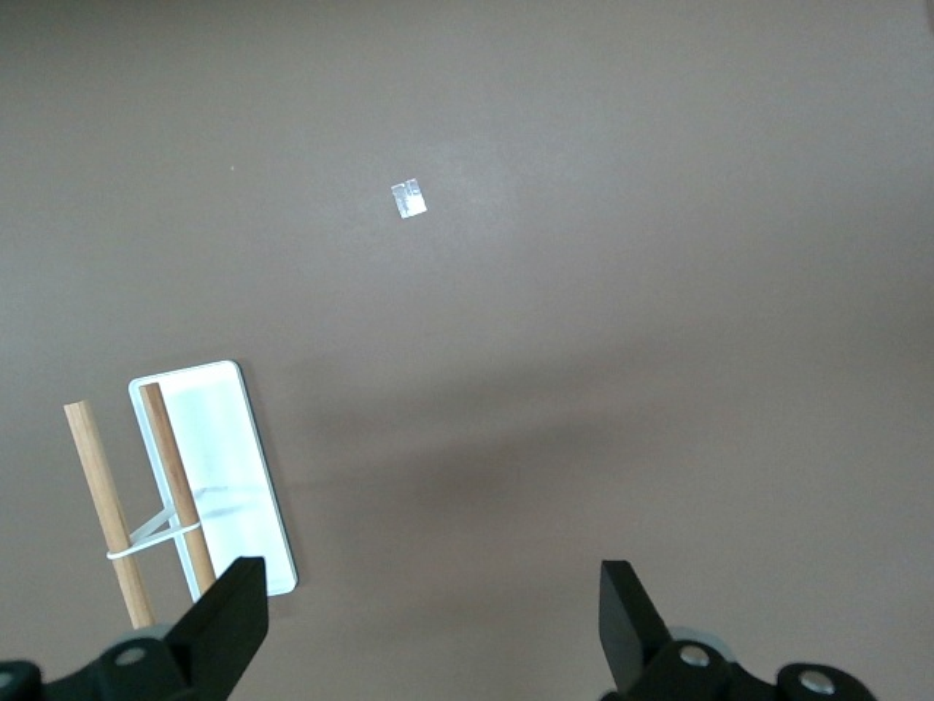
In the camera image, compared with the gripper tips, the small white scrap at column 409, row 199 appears higher.
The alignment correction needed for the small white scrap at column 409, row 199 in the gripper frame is 46mm to the left and 172mm up.
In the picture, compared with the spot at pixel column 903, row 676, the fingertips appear higher.
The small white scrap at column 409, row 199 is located 401mm from the end effector's fingertips.
